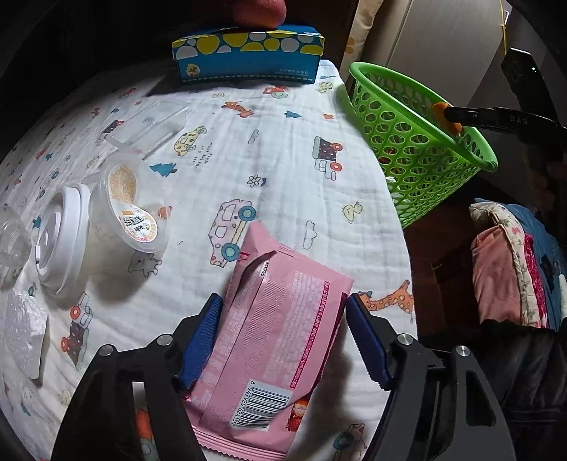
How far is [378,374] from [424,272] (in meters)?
0.971

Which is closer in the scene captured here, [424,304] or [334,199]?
[334,199]

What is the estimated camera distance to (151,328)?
0.358 ft

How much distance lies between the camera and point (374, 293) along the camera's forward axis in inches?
5.14

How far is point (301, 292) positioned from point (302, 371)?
1.56 inches

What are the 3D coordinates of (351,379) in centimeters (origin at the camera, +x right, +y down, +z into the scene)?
(3.9, 8.0, 10.4)

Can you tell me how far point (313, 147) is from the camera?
0.193m

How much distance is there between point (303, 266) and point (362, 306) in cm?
3.7

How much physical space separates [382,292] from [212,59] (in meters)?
0.362

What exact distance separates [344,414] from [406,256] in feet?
0.381

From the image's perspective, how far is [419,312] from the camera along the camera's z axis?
2.423ft

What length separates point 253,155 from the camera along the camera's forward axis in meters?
0.182

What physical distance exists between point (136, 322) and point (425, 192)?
35.1 centimetres

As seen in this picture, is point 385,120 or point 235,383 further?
point 385,120

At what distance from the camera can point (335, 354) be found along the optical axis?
4.37 inches

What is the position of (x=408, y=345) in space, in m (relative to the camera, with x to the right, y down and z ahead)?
(0.049, 0.041, 0.068)

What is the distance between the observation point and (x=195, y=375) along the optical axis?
2.74 inches

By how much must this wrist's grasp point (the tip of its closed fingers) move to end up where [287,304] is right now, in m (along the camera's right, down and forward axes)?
(0.002, -0.004, -0.028)

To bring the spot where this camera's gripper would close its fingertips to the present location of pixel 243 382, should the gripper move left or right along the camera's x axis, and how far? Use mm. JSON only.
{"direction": "left", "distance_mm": 18}

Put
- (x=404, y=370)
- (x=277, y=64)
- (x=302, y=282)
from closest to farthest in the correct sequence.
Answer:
1. (x=404, y=370)
2. (x=302, y=282)
3. (x=277, y=64)

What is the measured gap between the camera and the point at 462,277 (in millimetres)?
690

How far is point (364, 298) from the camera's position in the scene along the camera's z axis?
5.08 inches

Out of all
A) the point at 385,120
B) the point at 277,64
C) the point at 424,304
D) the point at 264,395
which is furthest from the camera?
the point at 424,304

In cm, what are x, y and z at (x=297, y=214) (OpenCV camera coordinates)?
(1.1, -1.9, 15.5)

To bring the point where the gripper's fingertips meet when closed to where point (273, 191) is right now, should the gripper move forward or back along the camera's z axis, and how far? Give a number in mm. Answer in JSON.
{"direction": "forward", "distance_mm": 33}

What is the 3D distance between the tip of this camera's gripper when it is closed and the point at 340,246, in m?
0.052

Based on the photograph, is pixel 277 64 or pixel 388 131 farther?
pixel 277 64
